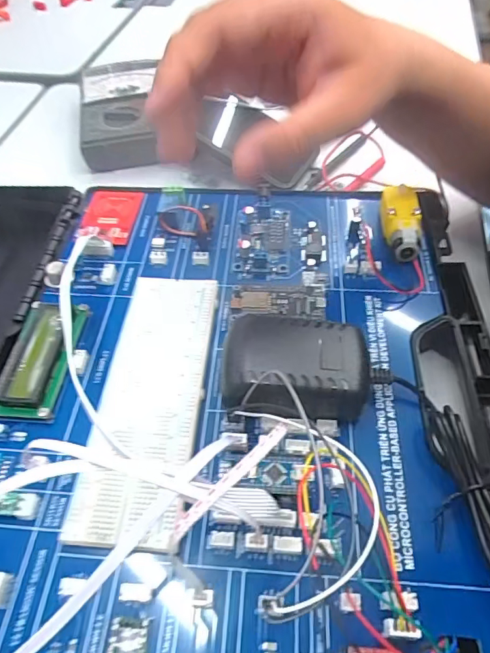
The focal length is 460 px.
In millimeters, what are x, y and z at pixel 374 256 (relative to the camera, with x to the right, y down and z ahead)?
(90, -48, 318)

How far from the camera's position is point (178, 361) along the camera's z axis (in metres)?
0.27

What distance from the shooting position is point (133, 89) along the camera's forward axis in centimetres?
47.1

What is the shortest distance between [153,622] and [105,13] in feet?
2.72

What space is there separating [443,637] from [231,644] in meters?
0.09

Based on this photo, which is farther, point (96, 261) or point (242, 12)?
point (96, 261)

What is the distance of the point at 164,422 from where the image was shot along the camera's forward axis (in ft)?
0.81

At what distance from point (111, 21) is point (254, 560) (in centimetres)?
80.9

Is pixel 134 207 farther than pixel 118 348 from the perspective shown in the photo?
Yes

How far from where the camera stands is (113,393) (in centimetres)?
26.4

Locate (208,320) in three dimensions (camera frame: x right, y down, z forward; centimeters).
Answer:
(-2.3, -0.4, 28.9)

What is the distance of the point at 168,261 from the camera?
32.9 centimetres

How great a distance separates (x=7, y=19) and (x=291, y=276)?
67.3cm

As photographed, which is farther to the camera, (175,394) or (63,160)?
(63,160)

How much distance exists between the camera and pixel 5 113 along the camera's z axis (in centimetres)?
58.5

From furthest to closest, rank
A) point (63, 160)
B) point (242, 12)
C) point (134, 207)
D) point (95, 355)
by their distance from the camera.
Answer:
point (63, 160)
point (134, 207)
point (95, 355)
point (242, 12)

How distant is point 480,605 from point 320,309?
0.17 meters

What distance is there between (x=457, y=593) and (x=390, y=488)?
0.05 metres

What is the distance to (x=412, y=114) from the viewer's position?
264mm

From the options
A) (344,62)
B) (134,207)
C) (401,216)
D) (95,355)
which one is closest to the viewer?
(344,62)

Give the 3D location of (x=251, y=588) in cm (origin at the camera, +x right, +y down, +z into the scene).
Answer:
(0.3, 11.9, 20.7)

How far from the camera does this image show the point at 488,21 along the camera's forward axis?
1.82 m

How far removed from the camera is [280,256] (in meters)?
0.33
